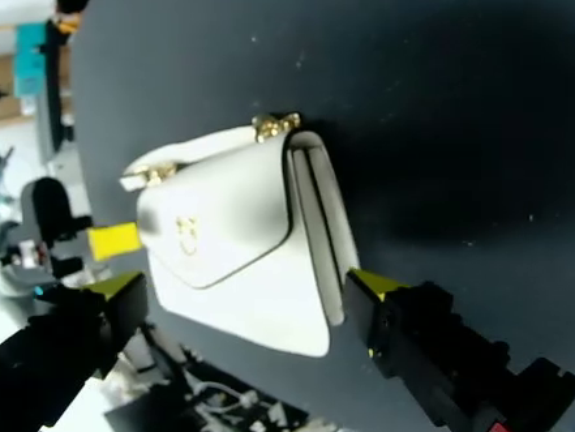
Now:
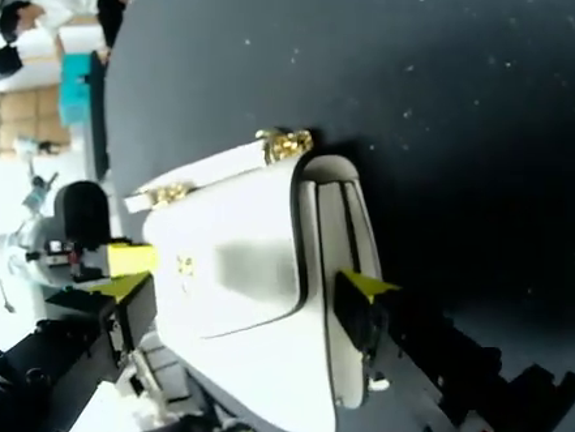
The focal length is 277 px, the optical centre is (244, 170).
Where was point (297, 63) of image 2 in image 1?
[291, 64]
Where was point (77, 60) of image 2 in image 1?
[33, 30]
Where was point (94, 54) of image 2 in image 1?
[50, 22]
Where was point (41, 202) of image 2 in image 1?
out of view
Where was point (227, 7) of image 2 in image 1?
[223, 2]
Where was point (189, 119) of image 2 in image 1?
[177, 97]
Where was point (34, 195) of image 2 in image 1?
out of view
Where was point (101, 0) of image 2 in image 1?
out of view
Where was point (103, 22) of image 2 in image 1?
out of view
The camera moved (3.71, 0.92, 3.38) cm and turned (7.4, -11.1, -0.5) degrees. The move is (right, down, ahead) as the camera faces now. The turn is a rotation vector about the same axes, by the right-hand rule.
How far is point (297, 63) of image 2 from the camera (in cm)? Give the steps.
In image 1: (291, 64)
Lens distortion: too large to triangulate
Depth ≈ 13.7 cm
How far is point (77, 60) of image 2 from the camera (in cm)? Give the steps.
In image 1: (33, 30)
Lens distortion: too large to triangulate
Depth ≈ 115.9 cm
